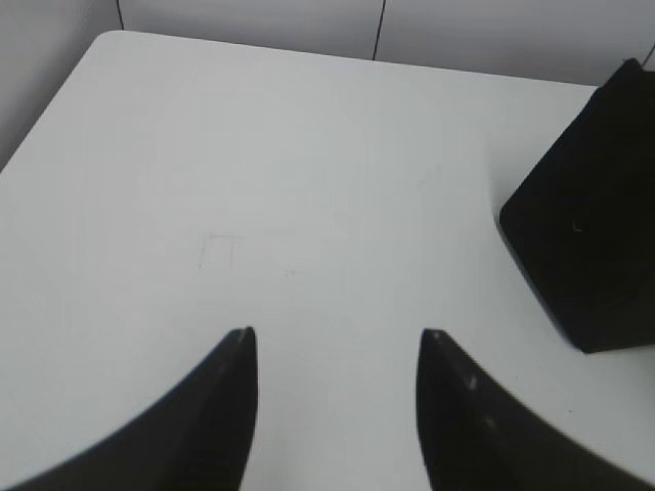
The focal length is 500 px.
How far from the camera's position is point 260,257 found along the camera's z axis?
40.0cm

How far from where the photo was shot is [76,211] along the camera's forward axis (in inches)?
16.08

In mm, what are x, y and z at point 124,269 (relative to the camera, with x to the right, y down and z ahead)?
(-154, 28, 376)

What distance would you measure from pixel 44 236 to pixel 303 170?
0.22 meters

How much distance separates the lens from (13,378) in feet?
1.03

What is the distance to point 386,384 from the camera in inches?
13.48

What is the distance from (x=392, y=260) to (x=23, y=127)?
1.248ft

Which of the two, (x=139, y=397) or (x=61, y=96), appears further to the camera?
(x=61, y=96)

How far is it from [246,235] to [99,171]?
5.77 inches

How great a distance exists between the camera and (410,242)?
16.99 inches

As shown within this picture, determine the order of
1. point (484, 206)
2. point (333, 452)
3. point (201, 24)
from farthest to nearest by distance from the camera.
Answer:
point (201, 24) → point (484, 206) → point (333, 452)

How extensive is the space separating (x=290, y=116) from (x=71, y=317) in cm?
29.3

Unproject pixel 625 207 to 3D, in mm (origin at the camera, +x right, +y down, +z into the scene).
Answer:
(197, -16, 338)

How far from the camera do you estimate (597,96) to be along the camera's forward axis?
35.6cm

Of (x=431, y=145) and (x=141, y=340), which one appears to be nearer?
(x=141, y=340)

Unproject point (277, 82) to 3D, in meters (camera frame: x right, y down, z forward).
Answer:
(-0.060, -0.170, 0.573)

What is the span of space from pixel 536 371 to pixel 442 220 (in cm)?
15.0

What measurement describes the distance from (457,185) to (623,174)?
0.549 feet

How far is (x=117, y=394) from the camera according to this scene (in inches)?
12.41

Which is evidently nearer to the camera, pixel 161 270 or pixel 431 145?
pixel 161 270

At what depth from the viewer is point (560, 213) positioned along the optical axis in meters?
0.39

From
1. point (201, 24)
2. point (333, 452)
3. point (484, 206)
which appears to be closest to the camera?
point (333, 452)

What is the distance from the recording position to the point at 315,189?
461mm
